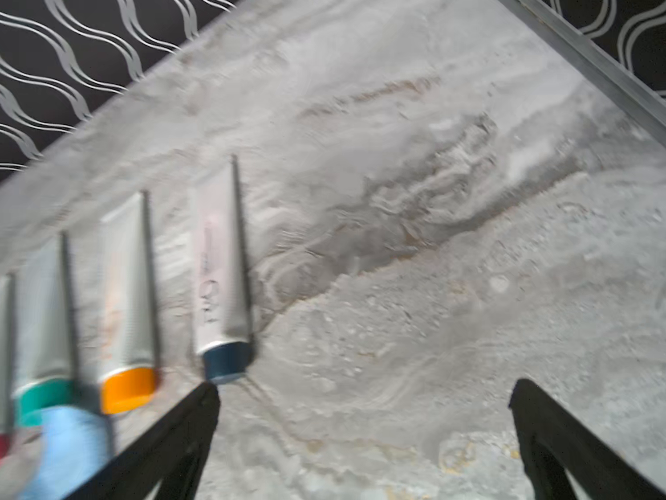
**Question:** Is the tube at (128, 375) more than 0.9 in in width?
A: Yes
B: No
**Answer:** A

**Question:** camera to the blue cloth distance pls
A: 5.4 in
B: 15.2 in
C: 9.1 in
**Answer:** C

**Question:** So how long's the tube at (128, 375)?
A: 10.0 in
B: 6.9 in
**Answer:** B

